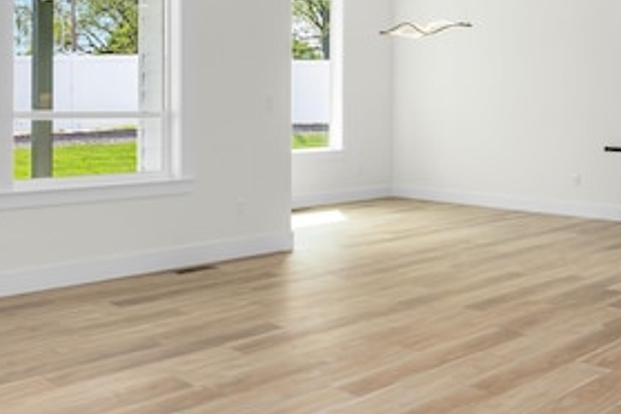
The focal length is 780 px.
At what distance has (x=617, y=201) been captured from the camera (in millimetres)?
7920

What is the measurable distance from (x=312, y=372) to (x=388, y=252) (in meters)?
2.87

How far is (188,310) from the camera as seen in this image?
461cm

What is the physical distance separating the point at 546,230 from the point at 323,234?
2101 mm

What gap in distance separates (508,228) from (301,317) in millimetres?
3639

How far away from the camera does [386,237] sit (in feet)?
23.1

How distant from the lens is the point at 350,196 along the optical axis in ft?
31.6

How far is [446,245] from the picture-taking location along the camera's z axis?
259 inches

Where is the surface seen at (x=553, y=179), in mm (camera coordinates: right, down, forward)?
(2651, -315, 8483)

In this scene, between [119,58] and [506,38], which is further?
[506,38]

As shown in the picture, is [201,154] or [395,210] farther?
[395,210]

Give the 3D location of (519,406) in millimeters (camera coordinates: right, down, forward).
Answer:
(824, 771, 3160)

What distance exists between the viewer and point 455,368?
3.59 m

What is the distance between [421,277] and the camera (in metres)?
5.44

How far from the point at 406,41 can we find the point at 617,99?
292 centimetres

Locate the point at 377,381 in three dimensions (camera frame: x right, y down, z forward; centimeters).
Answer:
(29, 73, 344)

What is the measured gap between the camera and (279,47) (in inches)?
247

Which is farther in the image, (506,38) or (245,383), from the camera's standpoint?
(506,38)

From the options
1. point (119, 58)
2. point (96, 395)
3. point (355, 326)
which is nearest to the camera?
point (96, 395)

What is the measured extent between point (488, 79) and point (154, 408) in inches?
267

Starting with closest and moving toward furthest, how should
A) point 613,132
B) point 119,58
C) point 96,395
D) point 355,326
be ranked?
point 96,395, point 355,326, point 119,58, point 613,132

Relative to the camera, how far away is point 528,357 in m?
3.74

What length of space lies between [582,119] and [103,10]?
516cm
